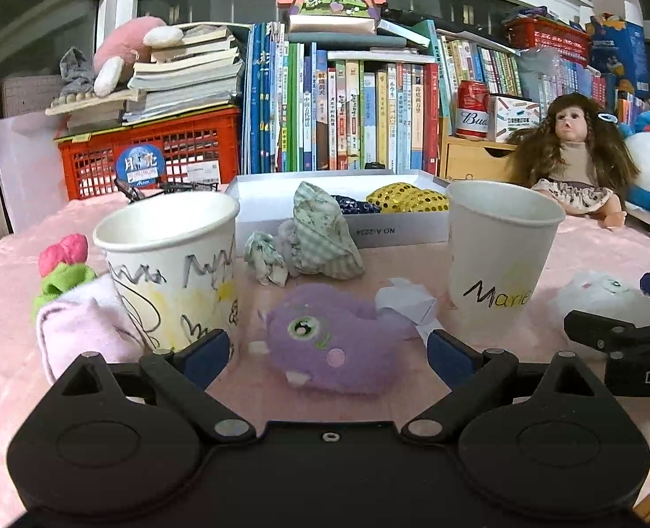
[INFO] nearer the camera, the spot at pixel <133, 214> or the white box located at <402, 231>: the spot at pixel <133, 214>
[INFO] the spot at pixel <232, 401> depth estimate: 16 centimeters
[INFO] the purple plush toy located at <328, 341> z distance from camera: 16 centimeters
